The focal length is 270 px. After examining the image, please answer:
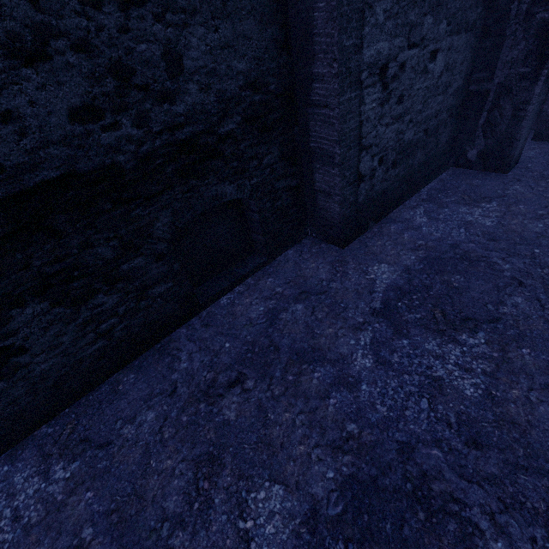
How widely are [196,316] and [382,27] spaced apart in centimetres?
462

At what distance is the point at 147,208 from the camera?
10.3 feet

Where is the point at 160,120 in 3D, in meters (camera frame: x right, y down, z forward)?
(-1.19, -1.62, 2.88)

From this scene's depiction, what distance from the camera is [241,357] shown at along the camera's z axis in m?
3.56

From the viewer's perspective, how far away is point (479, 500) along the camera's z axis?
2.15 meters

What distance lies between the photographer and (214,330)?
157 inches

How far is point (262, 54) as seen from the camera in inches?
132

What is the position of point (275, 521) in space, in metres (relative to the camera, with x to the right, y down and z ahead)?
(0.01, 2.05, 2.27)

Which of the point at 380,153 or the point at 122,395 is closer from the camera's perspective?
the point at 122,395

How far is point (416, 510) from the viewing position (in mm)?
2170

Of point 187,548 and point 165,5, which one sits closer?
point 187,548

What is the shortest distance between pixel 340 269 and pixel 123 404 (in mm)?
3559

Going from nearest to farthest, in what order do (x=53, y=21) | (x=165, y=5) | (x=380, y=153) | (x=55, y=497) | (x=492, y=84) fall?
(x=53, y=21), (x=165, y=5), (x=55, y=497), (x=380, y=153), (x=492, y=84)

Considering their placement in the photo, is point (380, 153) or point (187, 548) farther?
point (380, 153)

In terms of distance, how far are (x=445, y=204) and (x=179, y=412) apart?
5.82 metres

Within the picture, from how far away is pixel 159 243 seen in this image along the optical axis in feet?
11.2

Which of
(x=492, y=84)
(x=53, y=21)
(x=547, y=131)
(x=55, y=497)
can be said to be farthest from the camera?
(x=547, y=131)

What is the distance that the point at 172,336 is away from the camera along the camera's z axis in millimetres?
4043

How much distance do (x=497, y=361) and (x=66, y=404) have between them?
16.5 ft

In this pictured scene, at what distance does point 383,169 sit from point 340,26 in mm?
2269

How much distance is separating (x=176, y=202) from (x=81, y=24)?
165 cm

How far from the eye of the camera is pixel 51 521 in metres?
2.55

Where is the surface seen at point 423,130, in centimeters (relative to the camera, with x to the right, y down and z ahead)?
(276, -267, 510)
